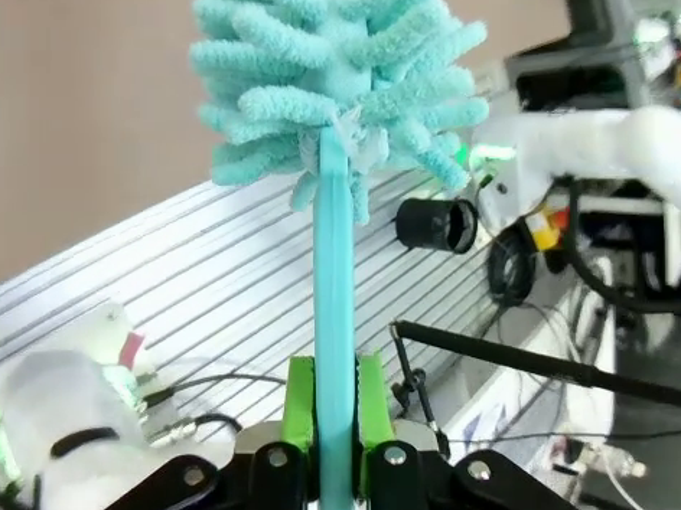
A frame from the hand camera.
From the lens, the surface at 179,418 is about 57.8 centimeters away.
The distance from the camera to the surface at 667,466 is 231.1 centimeters.
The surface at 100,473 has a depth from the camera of 30.1 centimeters.
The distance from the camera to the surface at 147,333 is 56.6 centimeters.
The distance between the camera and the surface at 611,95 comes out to 203.8 centimeters.
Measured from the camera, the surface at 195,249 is 59.9 centimeters away.
